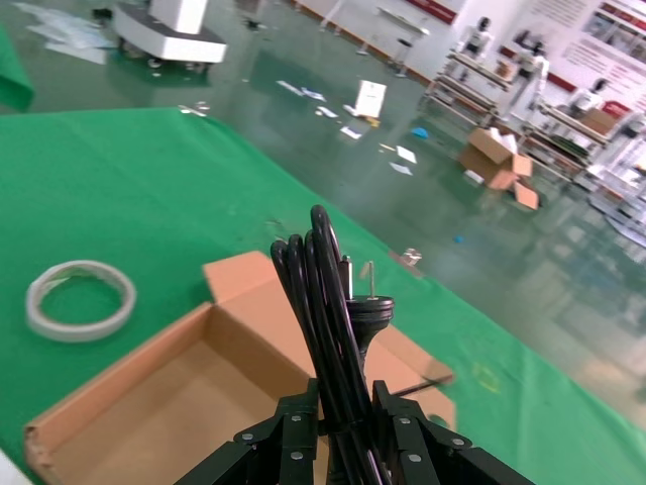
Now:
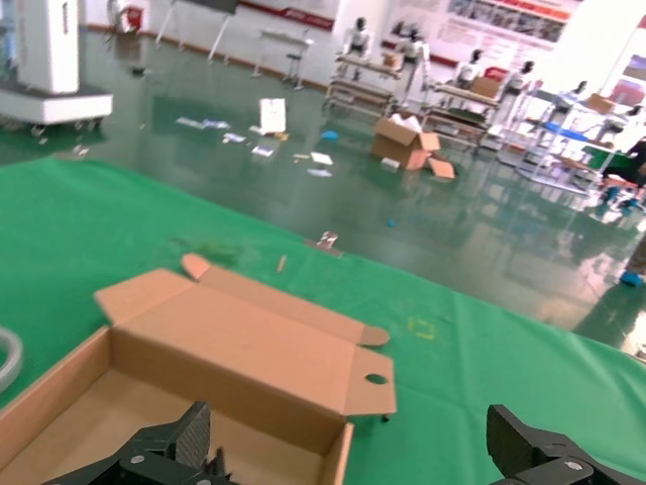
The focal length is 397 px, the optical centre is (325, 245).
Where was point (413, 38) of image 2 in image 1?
[535, 51]
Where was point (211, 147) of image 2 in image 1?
[300, 114]
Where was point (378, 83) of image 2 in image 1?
[483, 90]
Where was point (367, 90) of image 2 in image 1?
[471, 95]
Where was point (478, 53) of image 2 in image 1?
[603, 82]
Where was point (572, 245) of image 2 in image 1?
[642, 312]
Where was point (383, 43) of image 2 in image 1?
[501, 50]
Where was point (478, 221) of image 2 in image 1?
[547, 259]
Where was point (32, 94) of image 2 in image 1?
[158, 28]
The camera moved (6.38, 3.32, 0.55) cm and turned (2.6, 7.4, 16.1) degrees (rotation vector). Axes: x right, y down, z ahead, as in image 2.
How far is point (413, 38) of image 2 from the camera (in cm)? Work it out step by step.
Same point in image 1: (535, 51)
Lens distortion: small
Without the rotation = (535, 51) rotated by (-2.6, -7.4, -16.1) degrees = (416, 41)
Shift in x = 416 - 413 = 3 px, too small to triangulate
Depth ≈ 603.5 cm
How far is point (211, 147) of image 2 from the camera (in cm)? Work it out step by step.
Same point in image 1: (300, 114)
Lens distortion: small
Without the rotation = (300, 114) rotated by (-2.6, -7.4, -16.1) degrees = (216, 150)
Shift in x = 216 - 211 = 5 px, too small to triangulate
Depth ≈ 333.1 cm
